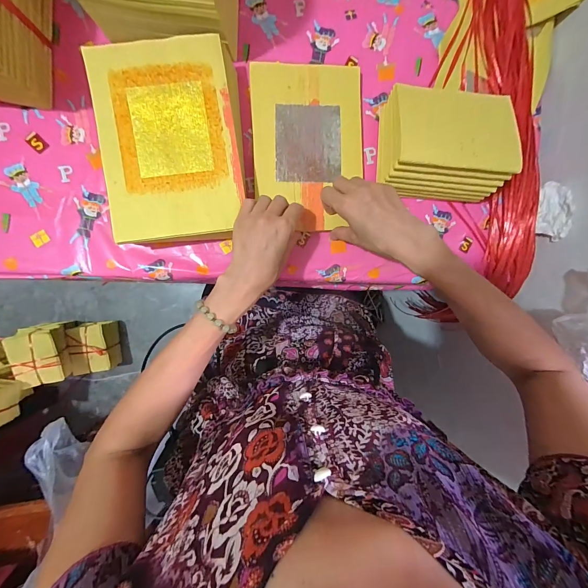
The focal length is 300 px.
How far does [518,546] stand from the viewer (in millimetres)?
176

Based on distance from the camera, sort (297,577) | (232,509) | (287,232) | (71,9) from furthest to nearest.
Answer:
1. (71,9)
2. (287,232)
3. (232,509)
4. (297,577)

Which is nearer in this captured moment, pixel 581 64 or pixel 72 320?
pixel 581 64

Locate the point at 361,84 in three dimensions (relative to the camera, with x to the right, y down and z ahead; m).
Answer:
(0.099, -0.303, 0.424)

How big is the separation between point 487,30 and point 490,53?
0.111 feet

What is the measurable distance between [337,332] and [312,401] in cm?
20.6

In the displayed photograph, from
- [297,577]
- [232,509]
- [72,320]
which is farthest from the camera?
[72,320]

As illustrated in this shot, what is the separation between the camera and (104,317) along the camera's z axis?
114.9 cm

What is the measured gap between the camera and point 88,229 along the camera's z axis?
40.5cm

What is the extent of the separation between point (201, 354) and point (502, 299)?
33.8cm

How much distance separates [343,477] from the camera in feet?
0.706

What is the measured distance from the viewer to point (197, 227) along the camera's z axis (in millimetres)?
365

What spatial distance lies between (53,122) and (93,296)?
2.913ft

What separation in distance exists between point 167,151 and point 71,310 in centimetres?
105.1

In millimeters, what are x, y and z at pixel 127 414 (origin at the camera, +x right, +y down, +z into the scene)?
(-171, 123, 307)

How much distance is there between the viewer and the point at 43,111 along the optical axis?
0.395 metres

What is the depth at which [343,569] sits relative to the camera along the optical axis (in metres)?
0.152

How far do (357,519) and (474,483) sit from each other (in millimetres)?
94

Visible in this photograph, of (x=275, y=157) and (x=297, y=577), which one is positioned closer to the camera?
(x=297, y=577)

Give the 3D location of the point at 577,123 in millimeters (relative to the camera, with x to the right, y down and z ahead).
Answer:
(395, -236, 403)

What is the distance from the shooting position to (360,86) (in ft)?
1.384

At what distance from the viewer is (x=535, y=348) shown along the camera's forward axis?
0.315 m

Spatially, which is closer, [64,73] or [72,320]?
[64,73]
